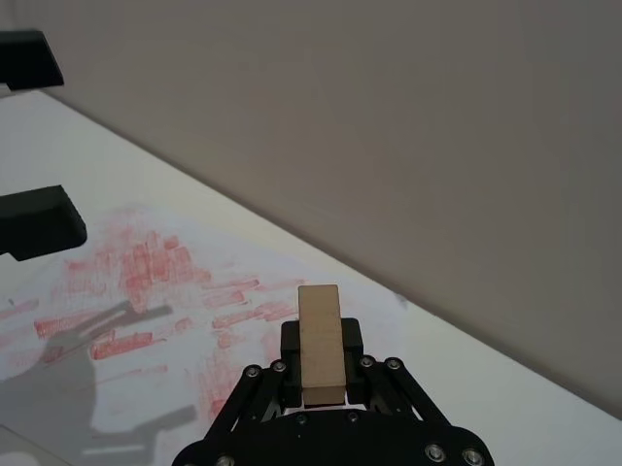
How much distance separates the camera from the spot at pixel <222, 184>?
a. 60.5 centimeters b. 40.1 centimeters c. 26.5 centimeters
b
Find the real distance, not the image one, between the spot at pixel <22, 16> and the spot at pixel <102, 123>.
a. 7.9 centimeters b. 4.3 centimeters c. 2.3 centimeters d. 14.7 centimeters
d
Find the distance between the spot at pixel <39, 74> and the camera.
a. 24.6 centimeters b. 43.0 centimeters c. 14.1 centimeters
c
